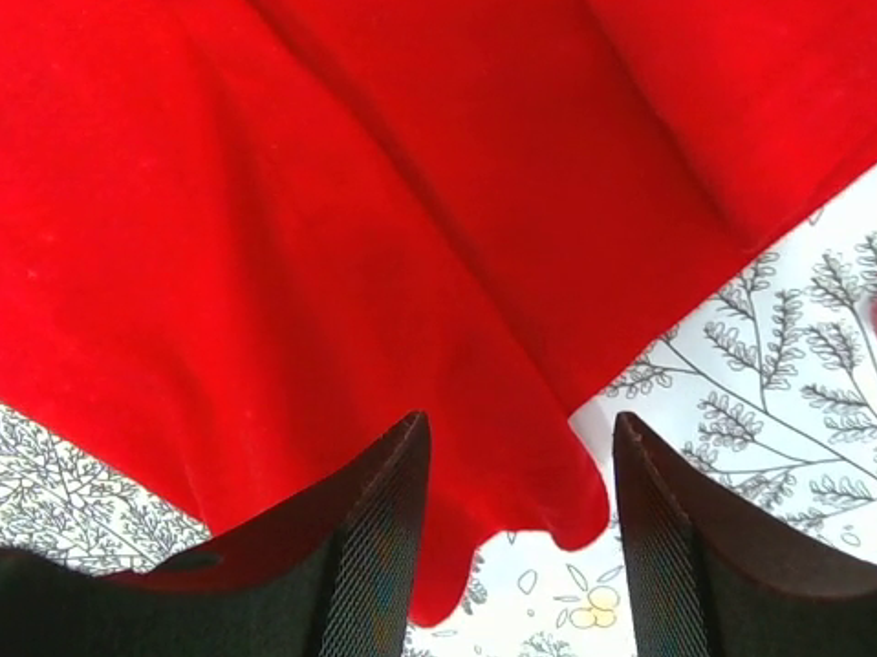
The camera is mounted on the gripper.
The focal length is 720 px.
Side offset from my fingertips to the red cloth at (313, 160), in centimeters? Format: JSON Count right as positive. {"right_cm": -4.1}
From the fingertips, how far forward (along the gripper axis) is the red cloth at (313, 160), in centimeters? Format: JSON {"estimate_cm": 3.8}
